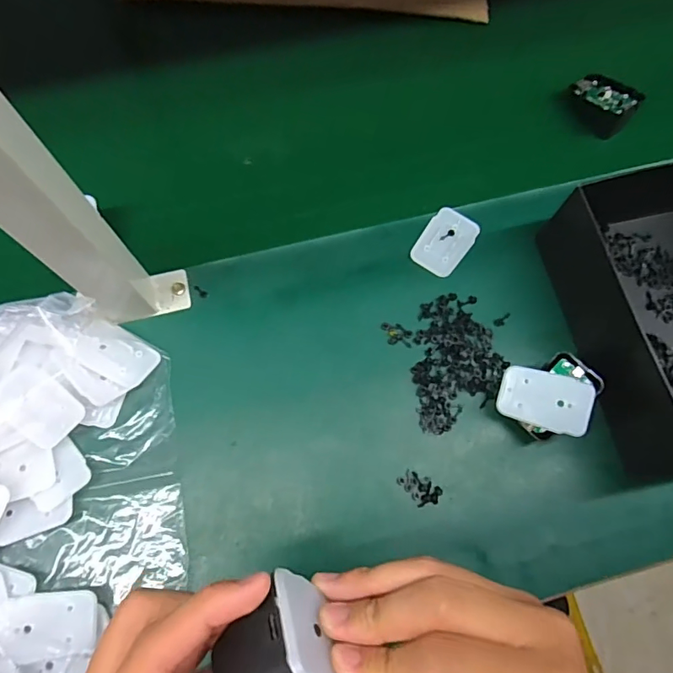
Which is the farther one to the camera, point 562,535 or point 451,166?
point 451,166

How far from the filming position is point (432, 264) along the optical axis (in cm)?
45.7

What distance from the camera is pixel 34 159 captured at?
0.902 feet

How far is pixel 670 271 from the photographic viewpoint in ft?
1.506

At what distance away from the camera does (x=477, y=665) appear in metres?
0.177

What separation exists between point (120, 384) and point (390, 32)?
49.0 centimetres

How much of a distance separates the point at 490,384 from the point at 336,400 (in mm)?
134

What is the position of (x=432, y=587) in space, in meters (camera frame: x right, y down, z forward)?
(0.037, 0.098, 0.191)

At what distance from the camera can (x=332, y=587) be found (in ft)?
0.705

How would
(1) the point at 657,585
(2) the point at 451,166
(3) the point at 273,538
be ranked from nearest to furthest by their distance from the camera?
(3) the point at 273,538, (2) the point at 451,166, (1) the point at 657,585

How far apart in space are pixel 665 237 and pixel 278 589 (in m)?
0.480

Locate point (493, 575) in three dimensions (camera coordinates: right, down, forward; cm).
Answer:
(12.2, 18.5, 37.7)

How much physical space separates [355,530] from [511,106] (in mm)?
479

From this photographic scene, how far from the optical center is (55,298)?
39.4 cm

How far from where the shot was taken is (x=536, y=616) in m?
0.196

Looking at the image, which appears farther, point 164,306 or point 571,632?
point 164,306

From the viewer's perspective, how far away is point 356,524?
390mm

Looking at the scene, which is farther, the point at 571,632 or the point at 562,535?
the point at 562,535

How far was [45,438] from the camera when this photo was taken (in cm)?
38.1

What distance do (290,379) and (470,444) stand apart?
162mm

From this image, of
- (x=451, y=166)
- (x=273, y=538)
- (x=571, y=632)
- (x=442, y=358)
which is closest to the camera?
(x=571, y=632)

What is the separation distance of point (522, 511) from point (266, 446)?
216 millimetres

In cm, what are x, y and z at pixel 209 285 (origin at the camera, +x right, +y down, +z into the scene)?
(-11.7, -4.7, 45.1)
